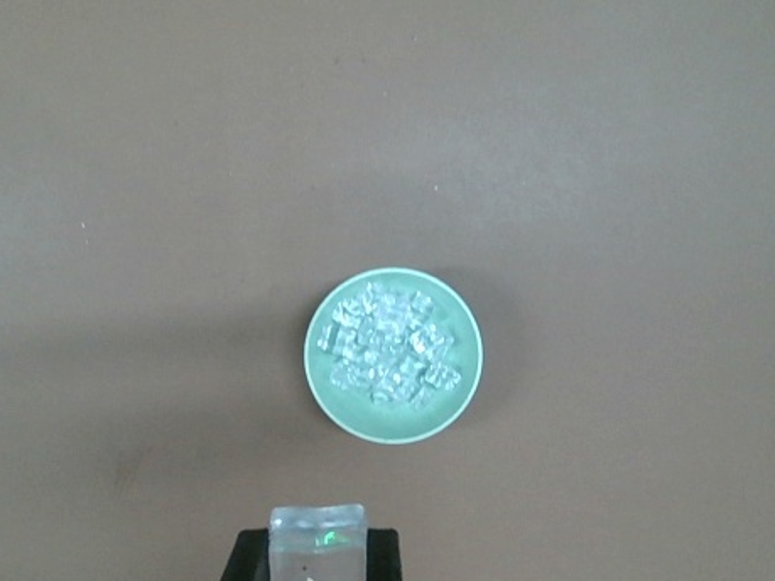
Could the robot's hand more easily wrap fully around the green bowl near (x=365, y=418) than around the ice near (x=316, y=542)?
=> no
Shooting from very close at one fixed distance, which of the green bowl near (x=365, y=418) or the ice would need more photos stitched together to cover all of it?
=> the green bowl
